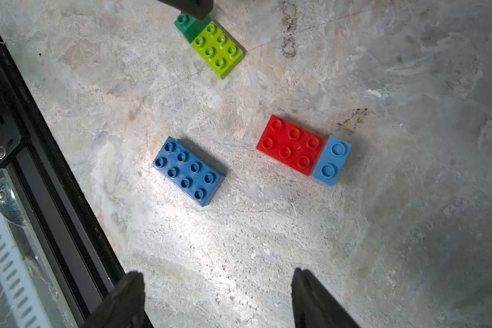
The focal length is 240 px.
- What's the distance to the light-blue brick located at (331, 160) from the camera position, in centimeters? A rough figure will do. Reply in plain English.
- The light-blue brick located at (331, 160) has a depth from the camera of 17 centimeters.
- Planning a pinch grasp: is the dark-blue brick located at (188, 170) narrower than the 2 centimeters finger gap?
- No
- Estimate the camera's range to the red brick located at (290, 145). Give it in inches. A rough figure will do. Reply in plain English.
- The red brick located at (290, 145) is at a depth of 8 inches.
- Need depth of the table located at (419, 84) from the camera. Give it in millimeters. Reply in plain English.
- The distance from the camera to the table located at (419, 84) is 191 millimeters.
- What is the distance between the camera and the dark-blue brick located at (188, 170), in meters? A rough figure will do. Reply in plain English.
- In camera coordinates, the dark-blue brick located at (188, 170) has a depth of 0.22 meters.
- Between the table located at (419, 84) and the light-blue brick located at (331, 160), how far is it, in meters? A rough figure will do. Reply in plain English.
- Taking depth into account, the light-blue brick located at (331, 160) and the table located at (419, 84) are 0.10 meters apart.
